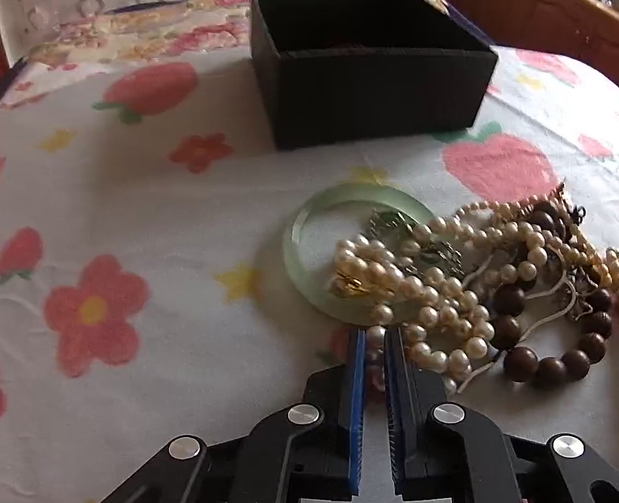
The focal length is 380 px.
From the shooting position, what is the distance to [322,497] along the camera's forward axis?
2.56 inches

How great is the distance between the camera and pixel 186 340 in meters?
0.138

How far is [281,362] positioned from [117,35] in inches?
48.29

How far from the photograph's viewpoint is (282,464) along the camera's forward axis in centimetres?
6.4

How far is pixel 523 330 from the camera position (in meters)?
0.138

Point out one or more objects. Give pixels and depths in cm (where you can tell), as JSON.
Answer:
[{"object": "brown wooden bead bracelet", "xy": [550, 363]}, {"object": "pale green bangle", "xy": [313, 225]}, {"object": "open black box", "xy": [369, 70], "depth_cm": 17.1}]

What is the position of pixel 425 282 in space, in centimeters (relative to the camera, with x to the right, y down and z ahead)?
(4.3, 1.2, 14.0)

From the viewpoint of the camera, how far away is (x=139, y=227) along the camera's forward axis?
0.559 feet

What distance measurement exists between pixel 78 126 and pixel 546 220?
0.289 meters

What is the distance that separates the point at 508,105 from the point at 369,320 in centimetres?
21.8

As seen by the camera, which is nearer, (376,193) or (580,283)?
(580,283)

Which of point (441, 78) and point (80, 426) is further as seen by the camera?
point (441, 78)

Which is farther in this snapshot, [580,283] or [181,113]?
[181,113]

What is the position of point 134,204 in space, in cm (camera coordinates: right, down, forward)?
(-8.9, -2.3, 17.9)

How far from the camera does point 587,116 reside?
0.832 feet

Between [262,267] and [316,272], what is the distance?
0.022 m

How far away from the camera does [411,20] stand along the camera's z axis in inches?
9.76

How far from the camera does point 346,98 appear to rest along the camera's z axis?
0.183 meters
